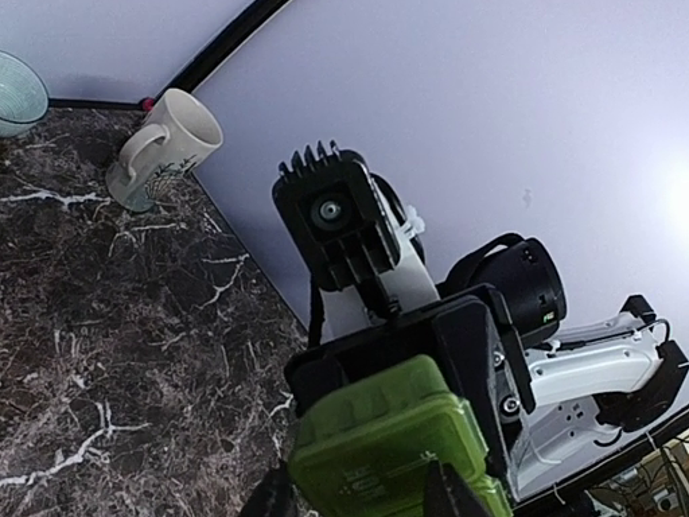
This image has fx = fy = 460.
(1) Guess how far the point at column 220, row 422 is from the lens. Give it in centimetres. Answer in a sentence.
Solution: From where the picture was taken, the point at column 220, row 422 is about 45.7 centimetres away.
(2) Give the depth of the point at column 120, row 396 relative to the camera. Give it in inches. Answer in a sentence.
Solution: Relative to the camera, the point at column 120, row 396 sits at a depth of 14.7 inches.
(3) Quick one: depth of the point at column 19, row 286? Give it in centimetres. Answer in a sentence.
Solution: The distance from the camera to the point at column 19, row 286 is 34.1 centimetres.
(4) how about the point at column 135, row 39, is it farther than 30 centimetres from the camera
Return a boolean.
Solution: True
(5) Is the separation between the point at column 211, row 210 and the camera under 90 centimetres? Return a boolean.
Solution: True
